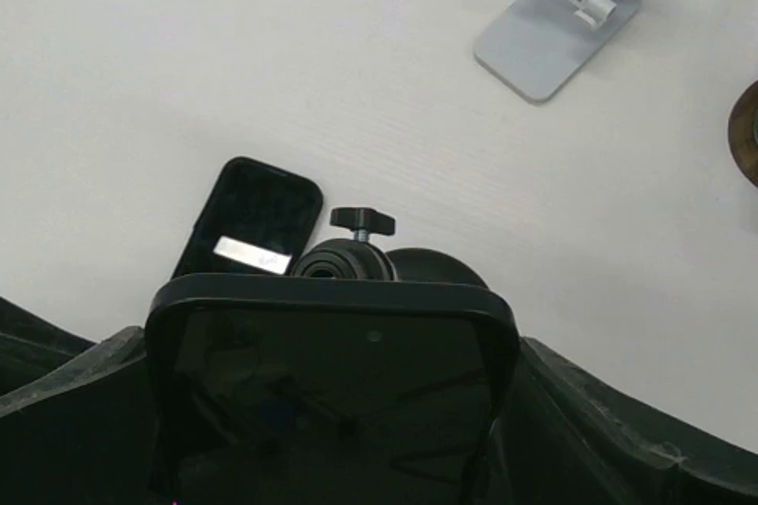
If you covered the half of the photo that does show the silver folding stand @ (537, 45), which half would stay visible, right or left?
Left.

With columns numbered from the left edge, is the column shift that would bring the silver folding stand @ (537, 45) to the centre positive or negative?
Negative.

